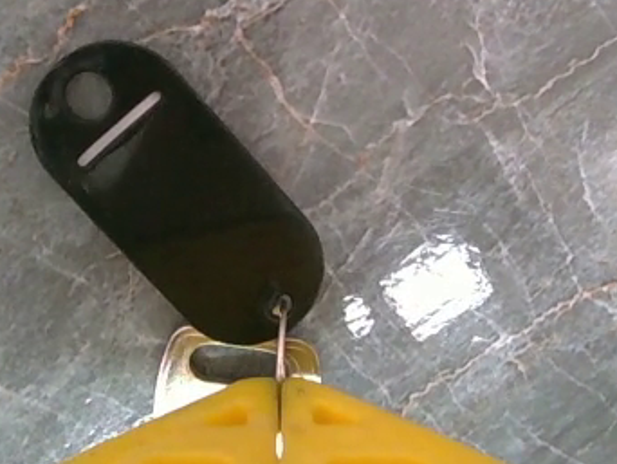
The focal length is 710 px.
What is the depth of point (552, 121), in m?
0.107
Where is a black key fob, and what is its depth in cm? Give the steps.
Location: (170, 185)
Opposite edges: (57, 63), (299, 321)
Apparent size = sqrt((299 - 57)**2 + (321 - 63)**2) = 354 px
Real size ~ 5.0 cm
Depth = focal length * real size / apparent size = 710 * 5.0 / 354 = 10.0 cm
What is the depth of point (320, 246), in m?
0.103
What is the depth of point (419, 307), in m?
0.110
